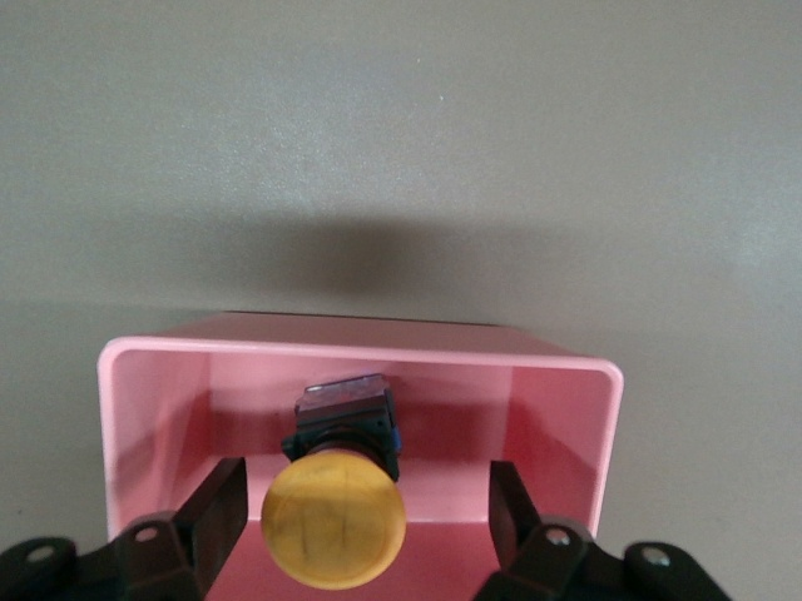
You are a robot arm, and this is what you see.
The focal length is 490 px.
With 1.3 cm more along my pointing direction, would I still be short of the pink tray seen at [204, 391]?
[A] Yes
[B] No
A
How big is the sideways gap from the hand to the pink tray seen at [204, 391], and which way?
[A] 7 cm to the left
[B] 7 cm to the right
A
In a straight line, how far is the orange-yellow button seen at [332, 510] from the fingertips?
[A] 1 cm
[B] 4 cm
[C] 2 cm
B
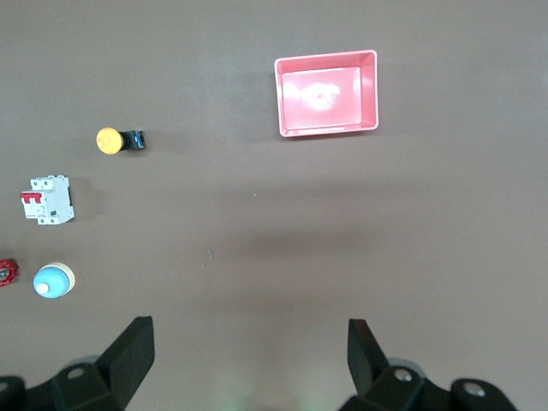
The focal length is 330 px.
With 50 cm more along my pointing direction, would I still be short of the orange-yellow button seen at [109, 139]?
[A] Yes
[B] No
B
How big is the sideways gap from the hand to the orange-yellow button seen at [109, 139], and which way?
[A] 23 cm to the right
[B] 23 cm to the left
B
